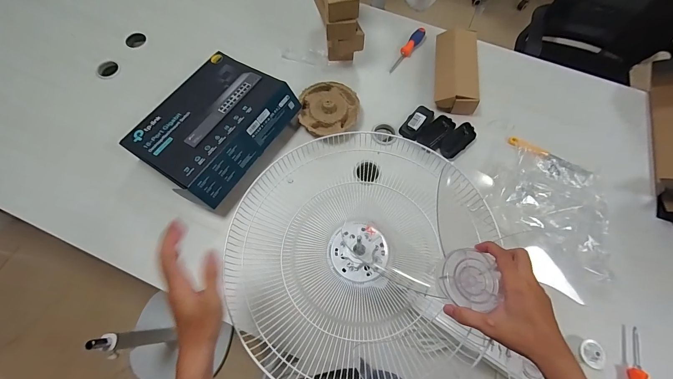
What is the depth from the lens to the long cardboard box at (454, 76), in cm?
82.6
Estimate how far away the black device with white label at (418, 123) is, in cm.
79.4
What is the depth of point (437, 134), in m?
0.772
